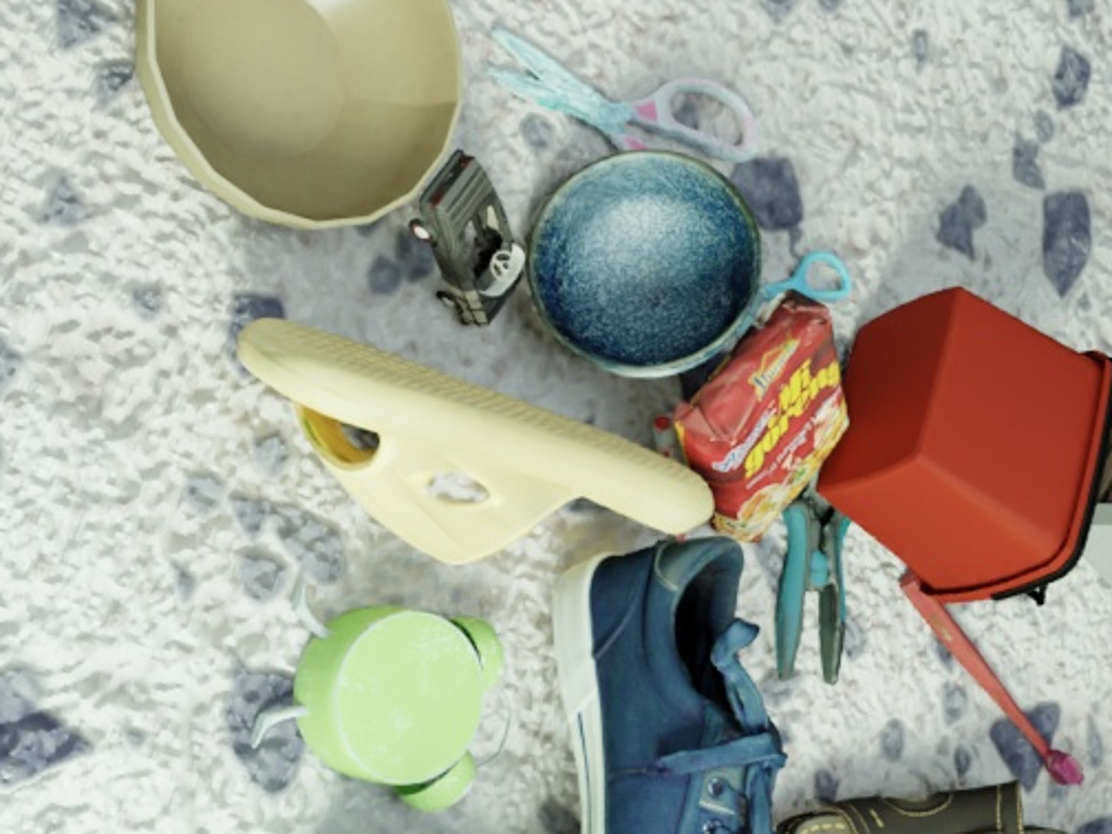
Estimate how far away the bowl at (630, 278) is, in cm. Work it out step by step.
Edge pixels: (526, 263), (762, 263)
Actual span parallel to the image plane ≈ 11.7 cm
Span in the image = 762 − 526 = 236 px
Focal length ≈ 2020 px
Depth = focal length × actual span / span in the image = 2020 × 11.7 / 236 = 100.1 cm
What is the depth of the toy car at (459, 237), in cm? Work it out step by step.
Edge pixels: (437, 171), (498, 313)
Actual span parallel to the image plane ≈ 7.2 cm
Span in the image = √((498 − 437)² + (313 − 171)²) = 155 px
Depth = focal length × actual span / span in the image = 2020 × 7.2 / 155 = 93.8 cm
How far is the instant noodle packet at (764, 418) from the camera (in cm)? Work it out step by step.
Edge pixels: (686, 465), (833, 323)
Actual span parallel to the image plane ≈ 10.4 cm
Span in the image = √((833 − 686)² + (465 − 323)²) = 204 px
Depth = focal length × actual span / span in the image = 2020 × 10.4 / 204 = 103.0 cm
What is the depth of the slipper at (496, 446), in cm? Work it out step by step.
Edge pixels: (238, 347), (711, 518)
Actual span parallel to the image plane ≈ 23.1 cm
Span in the image = √((711 − 238)² + (518 − 347)²) = 503 px
Depth = focal length × actual span / span in the image = 2020 × 23.1 / 503 = 92.8 cm
